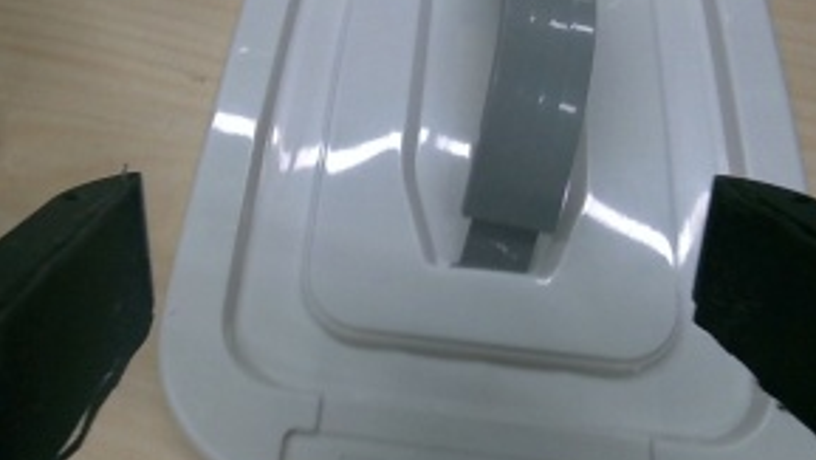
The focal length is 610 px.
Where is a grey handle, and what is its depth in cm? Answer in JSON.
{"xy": [537, 103], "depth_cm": 15.2}
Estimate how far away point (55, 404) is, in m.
0.069
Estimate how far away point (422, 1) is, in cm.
21.7
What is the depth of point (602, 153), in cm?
18.4
